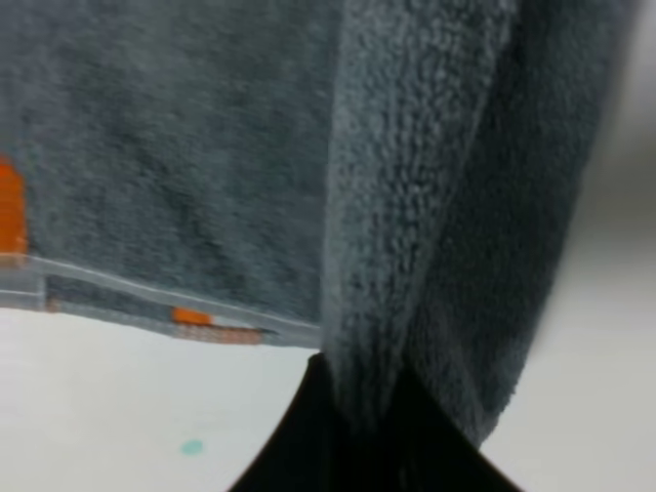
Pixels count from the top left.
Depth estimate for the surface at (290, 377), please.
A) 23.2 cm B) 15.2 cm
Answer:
A
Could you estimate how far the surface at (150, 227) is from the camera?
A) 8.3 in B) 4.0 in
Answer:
A
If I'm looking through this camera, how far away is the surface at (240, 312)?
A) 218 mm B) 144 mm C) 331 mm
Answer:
A
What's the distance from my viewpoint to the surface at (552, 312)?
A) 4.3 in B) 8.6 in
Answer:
B
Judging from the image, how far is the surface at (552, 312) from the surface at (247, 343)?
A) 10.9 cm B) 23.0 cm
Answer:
A
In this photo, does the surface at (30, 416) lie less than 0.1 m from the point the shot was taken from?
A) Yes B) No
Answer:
B
